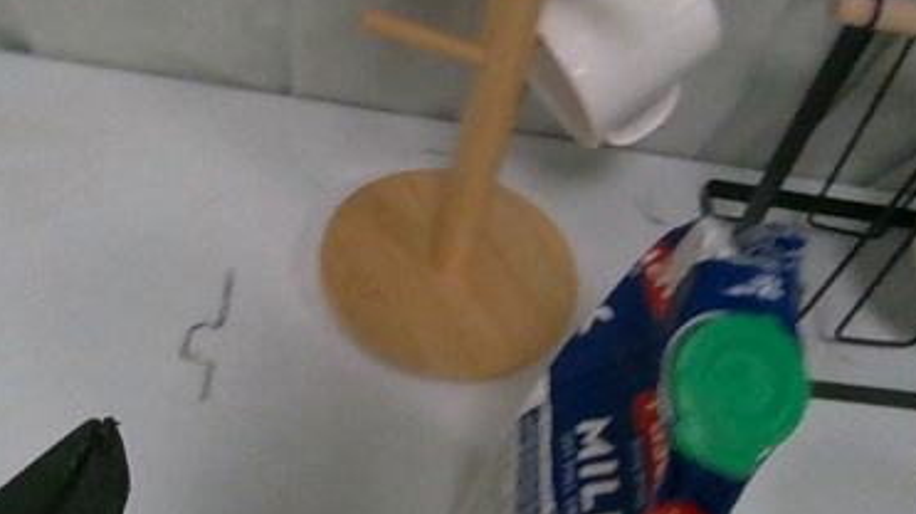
In a straight line, how far is the cup at <630, 21> from the fingertips? A rough figure will do.
0.30 meters.
